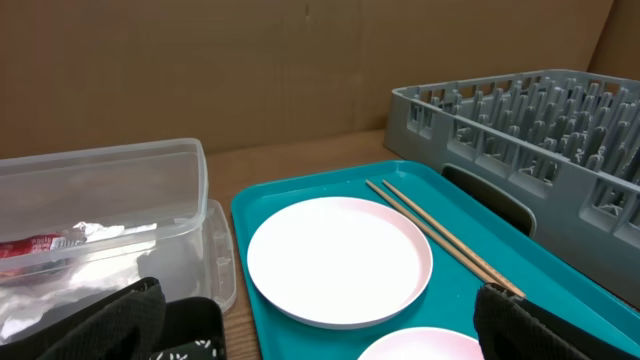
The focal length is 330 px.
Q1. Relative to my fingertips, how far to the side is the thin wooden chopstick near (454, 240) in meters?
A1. right by 0.151 m

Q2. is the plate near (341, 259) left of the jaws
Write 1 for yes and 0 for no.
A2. 0

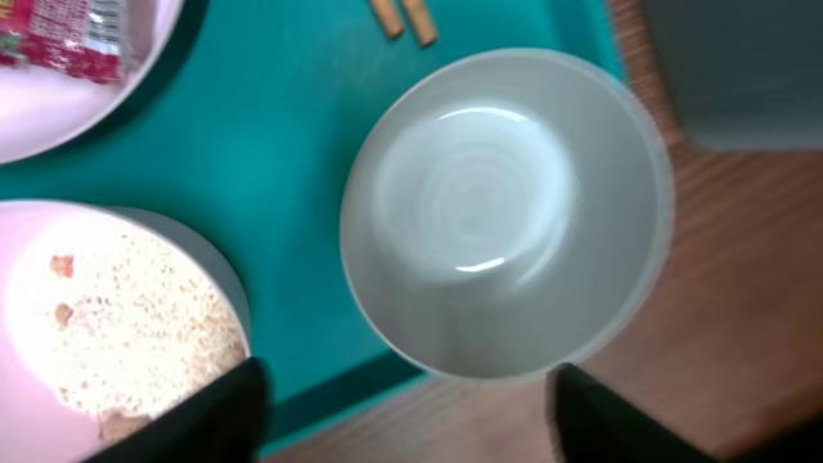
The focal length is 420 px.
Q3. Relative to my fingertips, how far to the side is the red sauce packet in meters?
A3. left by 0.119 m

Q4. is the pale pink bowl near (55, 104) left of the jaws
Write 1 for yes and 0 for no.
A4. 1

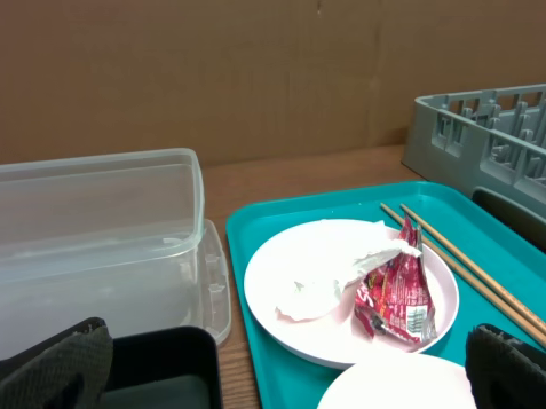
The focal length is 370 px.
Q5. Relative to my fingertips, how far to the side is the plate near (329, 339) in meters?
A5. right by 0.031 m

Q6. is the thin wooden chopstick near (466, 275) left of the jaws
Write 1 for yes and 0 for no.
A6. 0

